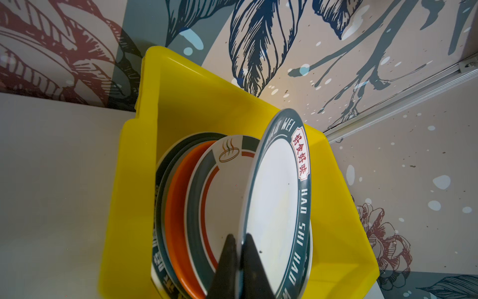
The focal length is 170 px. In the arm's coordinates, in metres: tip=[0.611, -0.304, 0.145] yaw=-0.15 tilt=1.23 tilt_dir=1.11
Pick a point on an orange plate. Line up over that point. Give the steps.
Orange plate: pixel (175, 220)
Going straight down, the gripper lands at: (181, 253)
Error right in the image ≈ -0.011 m
Error up in the image ≈ 0.024 m
Image right, in the arm's axes = (cos(yaw), sin(yaw)) = (cos(-0.15), sin(-0.15)) = (0.989, -0.149)
Image up, in the arm's axes = (-sin(yaw), cos(yaw)) = (0.149, 0.989)
Move = error right × image right + error up × image up = -0.011 × (0.989, -0.149) + 0.024 × (0.149, 0.989) = (-0.007, 0.025) m
Target = tip + move = (0.611, -0.304) + (-0.007, 0.025) = (0.604, -0.279) m
Length of the move = √((-0.007)² + 0.025²) = 0.026 m
Lined up already (within 0.02 m)? 0.026 ≥ 0.02, so no
